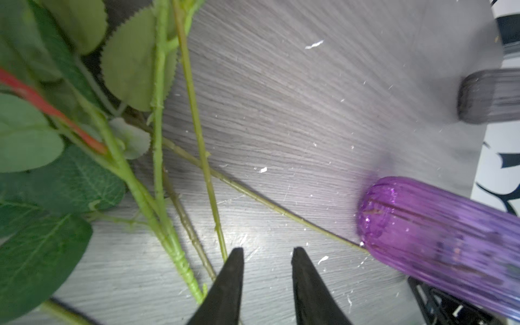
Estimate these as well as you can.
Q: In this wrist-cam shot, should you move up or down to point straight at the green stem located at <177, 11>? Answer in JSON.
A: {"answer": "up"}
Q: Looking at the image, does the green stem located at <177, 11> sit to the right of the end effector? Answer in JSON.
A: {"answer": false}
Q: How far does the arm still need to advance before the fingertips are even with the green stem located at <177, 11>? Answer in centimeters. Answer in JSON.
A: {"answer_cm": 5.7}
